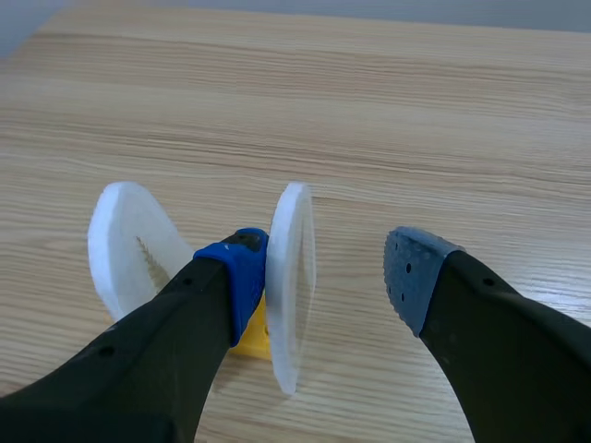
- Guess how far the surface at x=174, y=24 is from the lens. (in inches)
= 14.4
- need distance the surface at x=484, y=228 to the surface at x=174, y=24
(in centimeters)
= 34.8
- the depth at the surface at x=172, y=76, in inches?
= 12.4
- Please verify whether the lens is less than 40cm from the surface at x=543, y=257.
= Yes.
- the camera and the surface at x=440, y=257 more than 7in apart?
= No.
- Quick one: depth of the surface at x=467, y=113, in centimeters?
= 28.9
